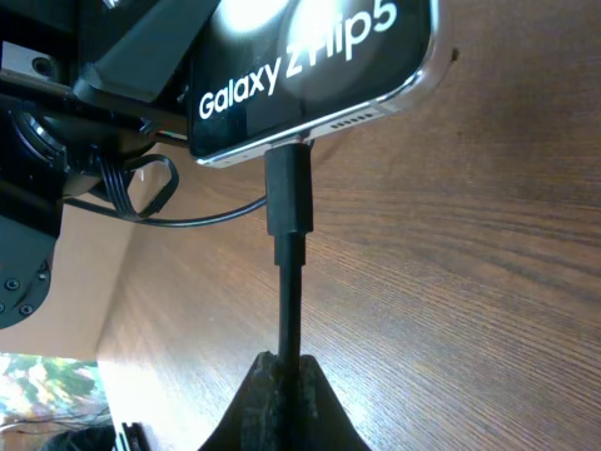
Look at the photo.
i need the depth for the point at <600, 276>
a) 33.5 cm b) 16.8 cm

b

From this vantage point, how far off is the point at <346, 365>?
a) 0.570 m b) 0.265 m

b

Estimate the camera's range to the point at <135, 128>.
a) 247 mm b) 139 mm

b

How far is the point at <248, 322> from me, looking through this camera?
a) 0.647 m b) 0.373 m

b

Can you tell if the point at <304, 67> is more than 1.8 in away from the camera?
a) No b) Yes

b

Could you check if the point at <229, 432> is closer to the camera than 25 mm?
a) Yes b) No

b

